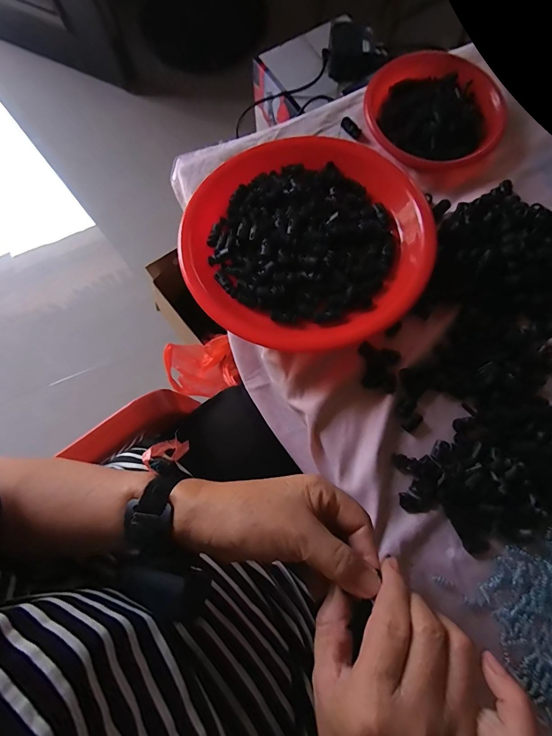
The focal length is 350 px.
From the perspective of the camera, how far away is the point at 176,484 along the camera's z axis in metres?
0.255

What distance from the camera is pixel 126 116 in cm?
113.6

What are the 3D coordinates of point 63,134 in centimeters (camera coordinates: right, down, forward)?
(-70.3, -77.3, 115.6)

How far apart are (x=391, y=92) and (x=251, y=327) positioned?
35.1 centimetres

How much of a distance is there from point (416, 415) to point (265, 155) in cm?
33.4

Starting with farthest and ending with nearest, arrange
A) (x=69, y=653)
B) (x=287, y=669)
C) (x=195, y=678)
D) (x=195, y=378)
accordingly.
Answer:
(x=195, y=378) → (x=287, y=669) → (x=195, y=678) → (x=69, y=653)

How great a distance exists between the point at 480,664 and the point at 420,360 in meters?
0.242

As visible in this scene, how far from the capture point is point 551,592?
0.315 metres

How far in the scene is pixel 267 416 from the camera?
418 mm

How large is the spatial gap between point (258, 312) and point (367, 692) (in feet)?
0.977

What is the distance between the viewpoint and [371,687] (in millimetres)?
190

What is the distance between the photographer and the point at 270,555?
0.231 meters

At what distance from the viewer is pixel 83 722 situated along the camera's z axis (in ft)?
0.579

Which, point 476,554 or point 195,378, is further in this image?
point 195,378

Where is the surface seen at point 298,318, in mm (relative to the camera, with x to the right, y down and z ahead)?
(23, -50, 354)

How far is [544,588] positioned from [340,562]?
232mm

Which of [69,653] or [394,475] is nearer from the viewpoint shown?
[69,653]

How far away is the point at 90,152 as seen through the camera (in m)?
1.197

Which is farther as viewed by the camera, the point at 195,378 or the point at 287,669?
the point at 195,378

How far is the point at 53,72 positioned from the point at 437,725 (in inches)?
59.90

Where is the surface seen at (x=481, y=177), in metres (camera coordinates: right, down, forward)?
(0.240, -0.223, 0.409)

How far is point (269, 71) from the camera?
635 millimetres

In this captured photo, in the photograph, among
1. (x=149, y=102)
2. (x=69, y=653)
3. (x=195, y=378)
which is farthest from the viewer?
(x=149, y=102)
